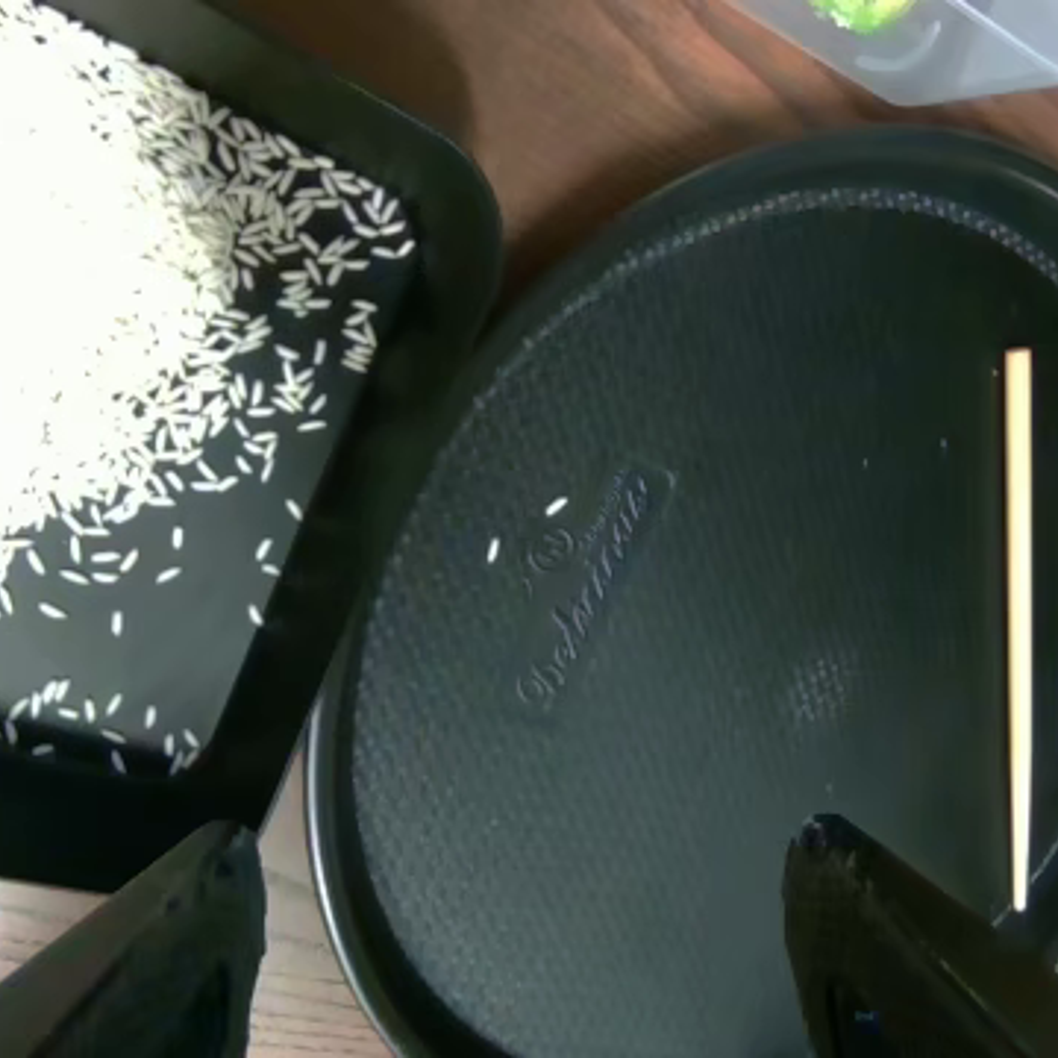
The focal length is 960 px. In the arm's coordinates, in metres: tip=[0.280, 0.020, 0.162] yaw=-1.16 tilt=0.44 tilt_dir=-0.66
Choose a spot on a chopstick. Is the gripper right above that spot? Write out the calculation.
Chopstick: at (1021, 530)
Where the gripper would land: (272, 510)
Offset right in the picture ≈ 0.267 m
Offset up in the picture ≈ -0.027 m
Picture right, in the arm's axes = (cos(yaw), sin(yaw)) = (cos(-1.16), sin(-1.16)) = (0.399, -0.917)
Picture up, in the arm's axes = (-sin(yaw), cos(yaw)) = (0.917, 0.399)
Move = offset right * picture right + offset up * picture up = 0.267 * (0.399, -0.917) + (-0.027) * (0.917, 0.399) = (0.082, -0.256) m
Goal = tip + move = (0.280, 0.020) + (0.082, -0.256) = (0.362, -0.236) m
Distance to move = sqrt(0.082^2 + (-0.256)^2) = 0.269 m
Lined up (within 0.02 m)? 0.269 >= 0.02, so no
